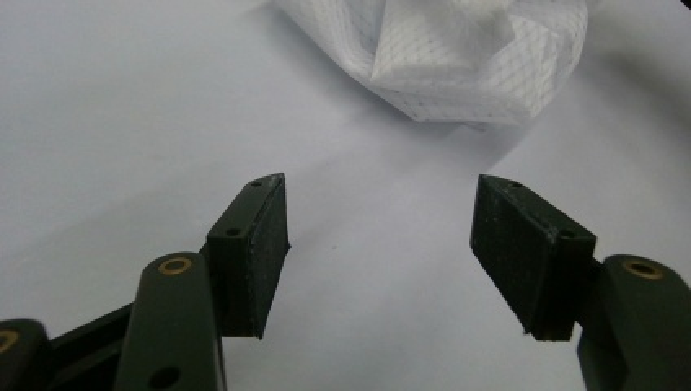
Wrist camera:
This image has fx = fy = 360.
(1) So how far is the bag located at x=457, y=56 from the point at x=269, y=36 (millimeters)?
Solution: 97 millimeters
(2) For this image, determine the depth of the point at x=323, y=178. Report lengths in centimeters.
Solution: 16.4 centimeters
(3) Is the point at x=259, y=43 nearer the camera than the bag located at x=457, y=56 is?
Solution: no
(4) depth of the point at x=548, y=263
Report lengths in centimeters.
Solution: 7.2 centimeters
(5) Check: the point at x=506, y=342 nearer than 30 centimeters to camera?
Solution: yes
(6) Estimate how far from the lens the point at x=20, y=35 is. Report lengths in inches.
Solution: 5.8 inches
